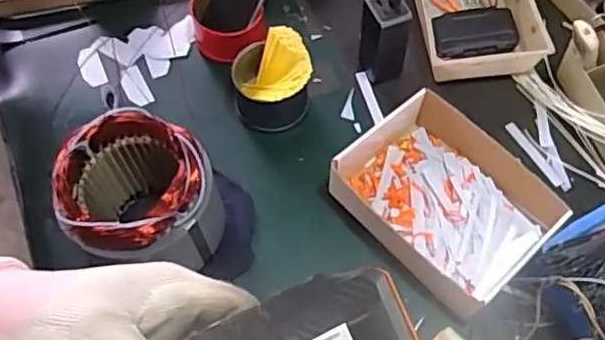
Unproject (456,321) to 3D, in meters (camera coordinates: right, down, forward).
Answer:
(0.184, 0.180, 0.721)

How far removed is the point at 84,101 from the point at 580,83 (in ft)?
2.31

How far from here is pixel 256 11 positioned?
854mm

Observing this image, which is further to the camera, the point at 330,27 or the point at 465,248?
the point at 330,27

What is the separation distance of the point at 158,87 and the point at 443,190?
1.415 feet

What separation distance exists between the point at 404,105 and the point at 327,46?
0.20m

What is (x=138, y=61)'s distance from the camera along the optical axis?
2.994 ft

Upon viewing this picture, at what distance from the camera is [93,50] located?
0.92m

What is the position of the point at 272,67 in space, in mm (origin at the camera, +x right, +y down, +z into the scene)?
(-40, -138, 826)

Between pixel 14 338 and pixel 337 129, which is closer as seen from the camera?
pixel 14 338

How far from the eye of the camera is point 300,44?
807 mm

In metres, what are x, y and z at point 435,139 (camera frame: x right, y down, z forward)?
(0.182, -0.042, 0.825)

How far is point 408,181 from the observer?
30.98 inches

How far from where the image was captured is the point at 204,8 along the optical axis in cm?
87.5

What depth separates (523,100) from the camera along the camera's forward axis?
34.60 inches

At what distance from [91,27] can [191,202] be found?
0.45 metres

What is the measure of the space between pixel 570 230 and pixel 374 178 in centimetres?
25.2

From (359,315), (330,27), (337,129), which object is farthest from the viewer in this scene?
(330,27)

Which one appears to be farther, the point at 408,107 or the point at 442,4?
the point at 442,4

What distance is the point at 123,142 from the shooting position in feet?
2.22

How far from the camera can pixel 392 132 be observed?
2.633 feet

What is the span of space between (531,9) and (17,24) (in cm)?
76.4

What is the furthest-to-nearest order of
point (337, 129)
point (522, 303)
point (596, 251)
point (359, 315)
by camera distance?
1. point (337, 129)
2. point (522, 303)
3. point (596, 251)
4. point (359, 315)
